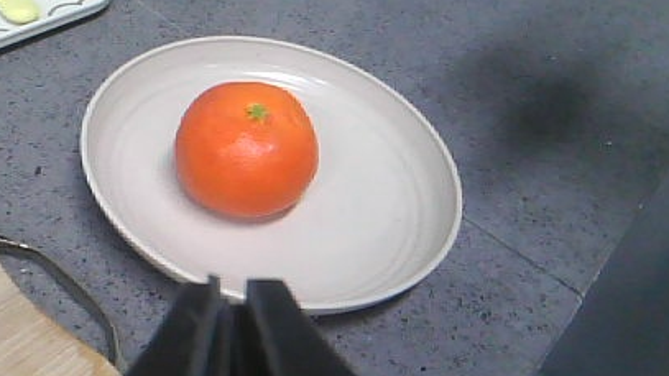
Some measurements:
Operator: Does the orange at (247, 142) have a width larger than 3cm? Yes or no?
Robot: yes
